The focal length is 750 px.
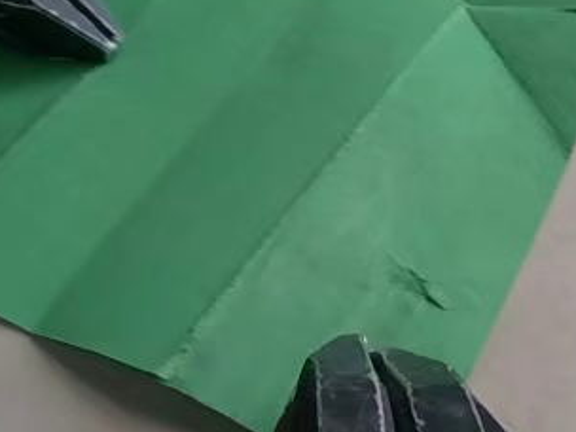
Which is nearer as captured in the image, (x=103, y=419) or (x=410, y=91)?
(x=103, y=419)

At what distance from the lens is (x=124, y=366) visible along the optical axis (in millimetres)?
129

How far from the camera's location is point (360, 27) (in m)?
0.169

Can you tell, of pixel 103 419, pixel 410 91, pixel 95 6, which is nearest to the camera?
pixel 103 419

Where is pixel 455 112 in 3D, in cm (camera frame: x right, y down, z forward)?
(3.4, -2.1, 15.1)

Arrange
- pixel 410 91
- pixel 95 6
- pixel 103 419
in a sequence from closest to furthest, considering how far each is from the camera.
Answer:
pixel 103 419 → pixel 410 91 → pixel 95 6

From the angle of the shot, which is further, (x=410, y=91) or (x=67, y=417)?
(x=410, y=91)

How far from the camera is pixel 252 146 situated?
0.152 metres

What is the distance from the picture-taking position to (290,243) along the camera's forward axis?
0.133m

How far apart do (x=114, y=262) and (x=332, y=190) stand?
4.3cm

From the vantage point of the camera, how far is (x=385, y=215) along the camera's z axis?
135mm

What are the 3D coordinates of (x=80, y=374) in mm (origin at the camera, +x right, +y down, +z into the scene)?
(-36, 28, 130)

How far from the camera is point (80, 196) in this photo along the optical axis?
0.510 ft

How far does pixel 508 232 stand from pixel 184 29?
0.309 ft

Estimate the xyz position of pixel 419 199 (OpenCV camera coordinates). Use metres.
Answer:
(0.024, -0.003, 0.137)

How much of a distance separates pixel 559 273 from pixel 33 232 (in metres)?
0.102

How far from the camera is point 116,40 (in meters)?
0.180

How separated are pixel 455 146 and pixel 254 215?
42mm

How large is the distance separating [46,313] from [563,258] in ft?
0.310

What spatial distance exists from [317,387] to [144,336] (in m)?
0.061

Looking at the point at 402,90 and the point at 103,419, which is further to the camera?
the point at 402,90

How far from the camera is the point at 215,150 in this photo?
15.4cm

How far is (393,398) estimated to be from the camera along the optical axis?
7.6 cm
